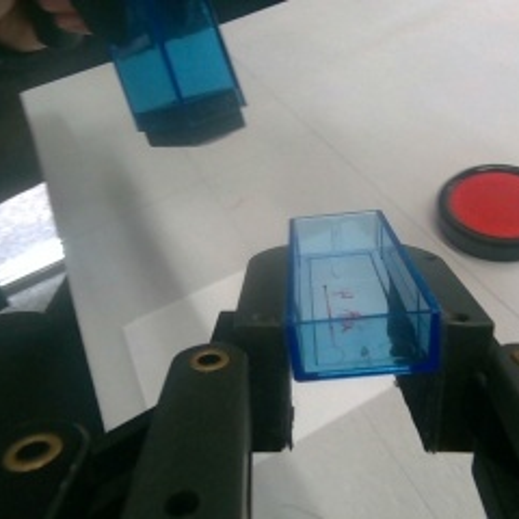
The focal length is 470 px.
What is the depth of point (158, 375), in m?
0.238
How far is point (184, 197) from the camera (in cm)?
32.8
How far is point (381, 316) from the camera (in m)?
0.076
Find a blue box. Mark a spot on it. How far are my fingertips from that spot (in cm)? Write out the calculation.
Where the fingertips would meet: pixel (336, 286), depth ≈ 11.2 cm
Blue box: pixel (362, 318), depth ≈ 7.7 cm
Ahead = object depth - fingertip depth = 7.7 - 11.2 = -3.5 cm
Right of the fingertips ≈ 0.1 cm
Down from the fingertips ≈ 0.3 cm
Total distance = sqrt(ahead^2 + right^2 + down^2) = sqrt((-3.5)^2 + 0.1^2 + 0.3^2) = 3.5 cm
